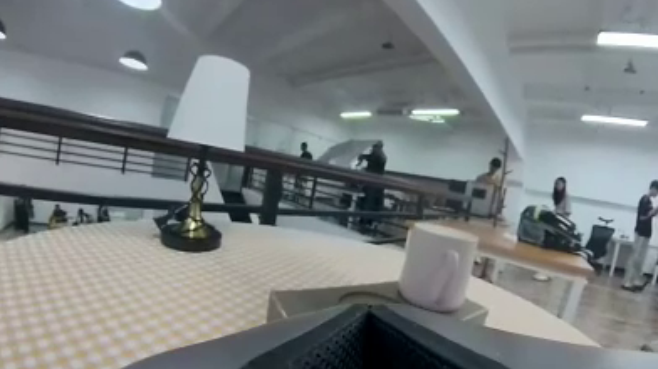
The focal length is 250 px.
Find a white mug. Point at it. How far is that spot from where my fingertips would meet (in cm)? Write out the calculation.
Where the fingertips would meet: pixel (378, 298), depth: about 11.0 cm
White mug: pixel (438, 265), depth: about 25.1 cm
Forward = object depth - fingertip depth = 25.1 - 11.0 = 14.1 cm
Right of the fingertips: about 7.3 cm
Down from the fingertips: about 3.4 cm
Straight-line distance = sqrt(forward^2 + right^2 + down^2) = sqrt(14.1^2 + 7.3^2 + 3.4^2) = 16.2 cm
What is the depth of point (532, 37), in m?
3.08
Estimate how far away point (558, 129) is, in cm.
489.5
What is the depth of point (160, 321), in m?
0.21
